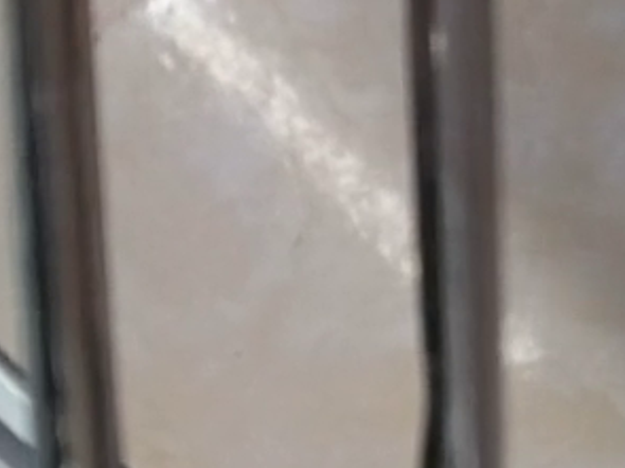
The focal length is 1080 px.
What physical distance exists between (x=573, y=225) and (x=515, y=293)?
0.015m

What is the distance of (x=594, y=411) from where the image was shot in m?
0.184

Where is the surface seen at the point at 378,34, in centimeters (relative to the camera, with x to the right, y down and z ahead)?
(1.0, -3.1, 16.7)

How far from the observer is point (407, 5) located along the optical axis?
6.47 inches

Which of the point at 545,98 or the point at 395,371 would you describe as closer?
the point at 545,98

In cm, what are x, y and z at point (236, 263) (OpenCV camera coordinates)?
(-1.3, 0.5, 18.6)

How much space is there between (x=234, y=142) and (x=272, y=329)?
0.113 ft

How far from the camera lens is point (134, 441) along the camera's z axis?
8.05 inches

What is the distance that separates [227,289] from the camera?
0.188m

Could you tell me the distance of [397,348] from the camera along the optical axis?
187 millimetres

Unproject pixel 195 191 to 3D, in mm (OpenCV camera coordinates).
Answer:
(-20, -7, 183)

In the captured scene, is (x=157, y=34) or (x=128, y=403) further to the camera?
(x=128, y=403)

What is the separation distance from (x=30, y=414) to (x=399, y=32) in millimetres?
104

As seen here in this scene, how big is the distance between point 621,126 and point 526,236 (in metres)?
0.024

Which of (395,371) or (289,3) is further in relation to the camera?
(395,371)

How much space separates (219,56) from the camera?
17.3cm

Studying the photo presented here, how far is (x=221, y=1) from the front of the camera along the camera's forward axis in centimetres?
16.9

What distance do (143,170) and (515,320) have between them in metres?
0.068

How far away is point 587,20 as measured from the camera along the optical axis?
6.30 inches

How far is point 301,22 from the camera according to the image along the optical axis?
6.62 inches

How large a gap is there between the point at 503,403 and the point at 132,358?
6.7cm
